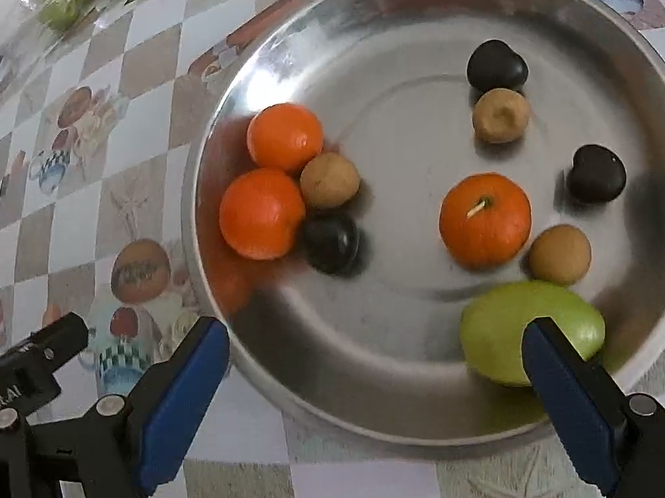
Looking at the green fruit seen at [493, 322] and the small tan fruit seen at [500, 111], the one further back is the small tan fruit.
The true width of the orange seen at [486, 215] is 0.036 m.
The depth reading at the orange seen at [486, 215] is 0.145 m.
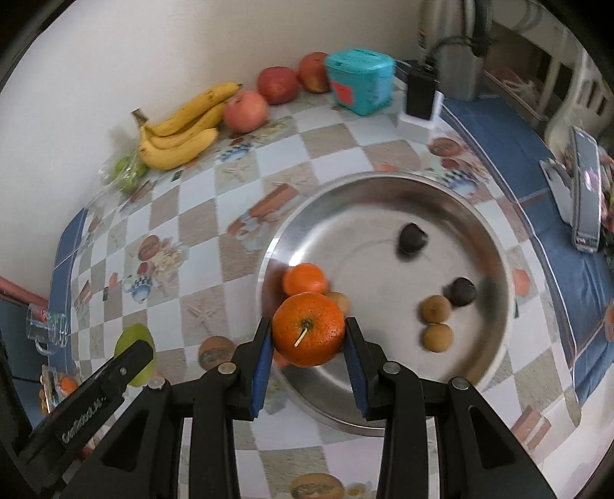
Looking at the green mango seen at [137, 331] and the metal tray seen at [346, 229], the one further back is the metal tray.
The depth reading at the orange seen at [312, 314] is 0.107 m.
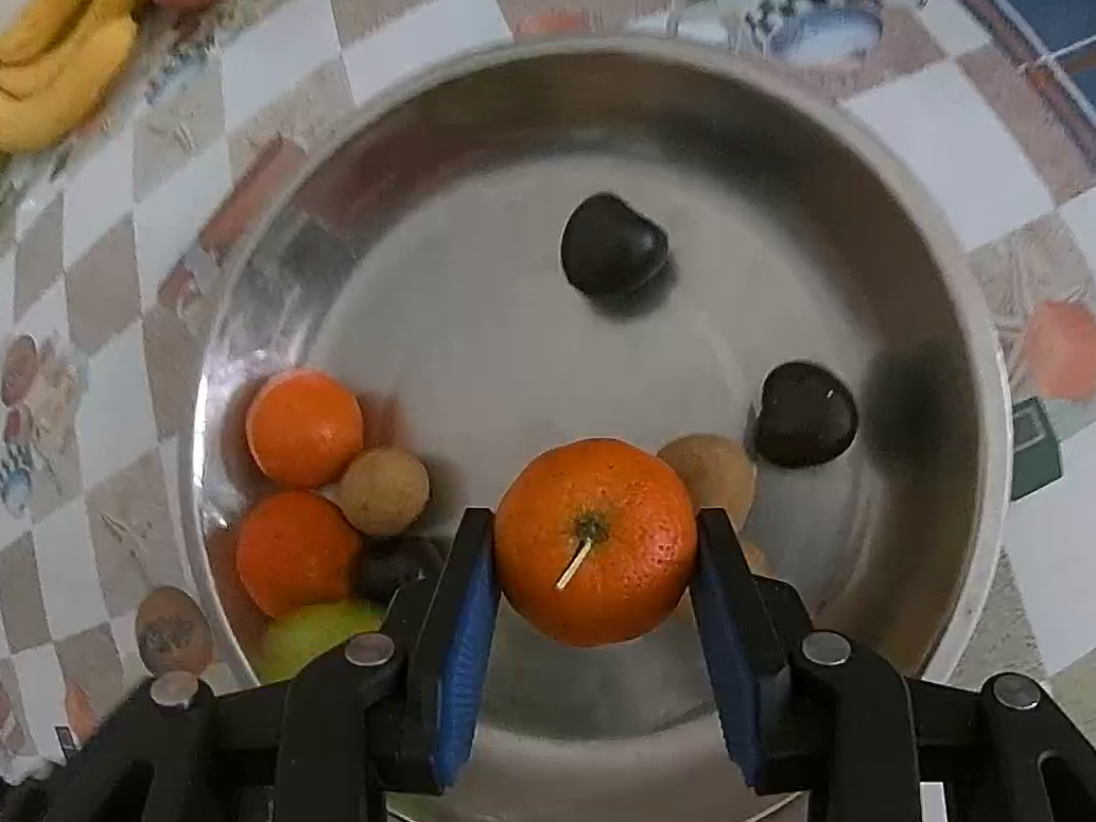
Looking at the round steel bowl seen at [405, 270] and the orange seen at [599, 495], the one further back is the round steel bowl.
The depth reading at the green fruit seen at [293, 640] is 0.160 m.
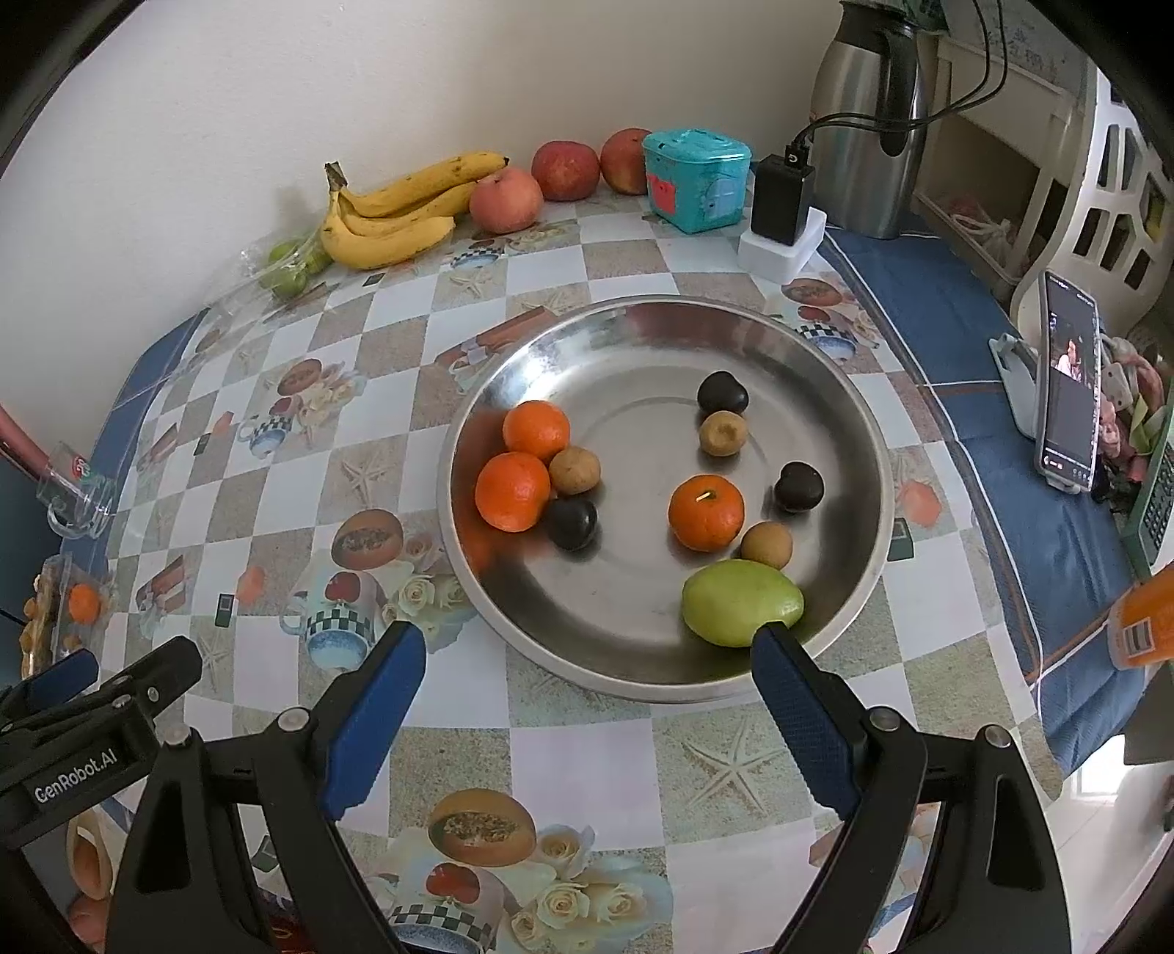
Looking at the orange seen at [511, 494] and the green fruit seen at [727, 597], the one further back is the orange.
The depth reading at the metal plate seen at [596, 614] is 0.215 m.
